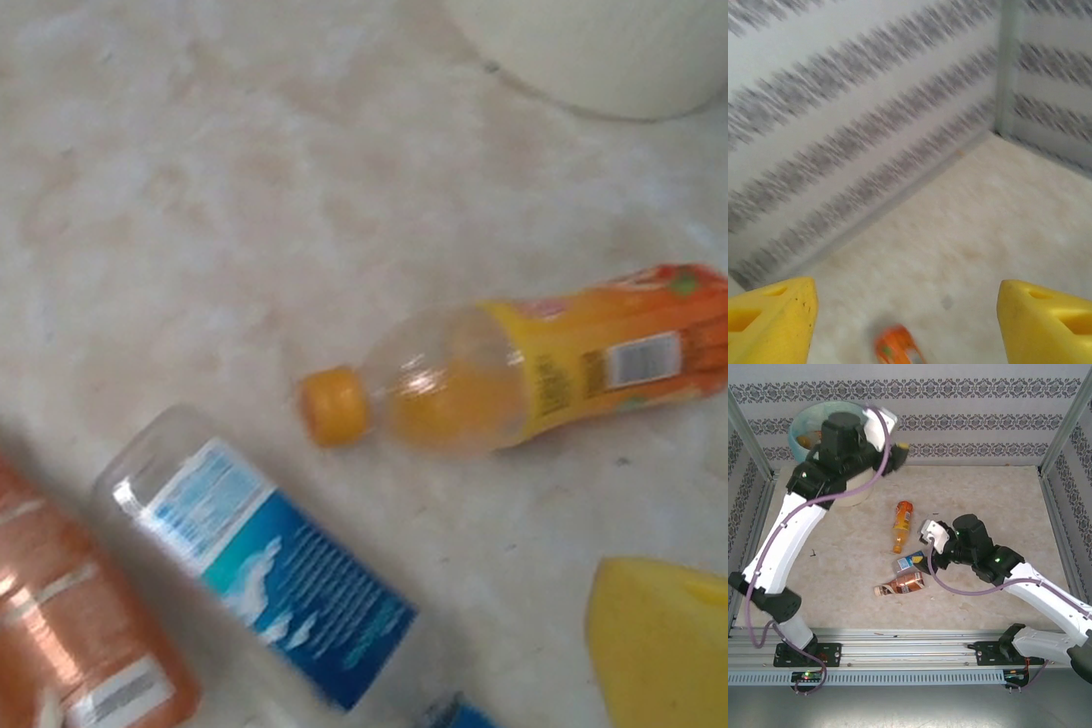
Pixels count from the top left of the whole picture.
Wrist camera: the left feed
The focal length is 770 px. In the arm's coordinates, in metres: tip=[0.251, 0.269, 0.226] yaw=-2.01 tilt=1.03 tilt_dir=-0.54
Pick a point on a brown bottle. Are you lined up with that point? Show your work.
Brown bottle: at (36, 615)
Spot straight below the gripper: (173, 717)
Offset right in the picture ≈ -0.042 m
Offset up in the picture ≈ 0.027 m
Picture right, in the arm's axes = (cos(yaw), sin(yaw)) = (cos(-2.01), sin(-2.01)) = (-0.425, -0.905)
Picture up, in the arm's axes = (-sin(yaw), cos(yaw)) = (0.905, -0.425)
Move = offset right * picture right + offset up * picture up = -0.042 * (-0.425, -0.905) + 0.027 * (0.905, -0.425) = (0.042, 0.027) m
New position = tip + move = (0.251, 0.269) + (0.042, 0.027) = (0.293, 0.296) m
Length of the move = sqrt(0.042^2 + 0.027^2) = 0.050 m
Lined up (within 0.02 m)? 0.050 >= 0.02, so no
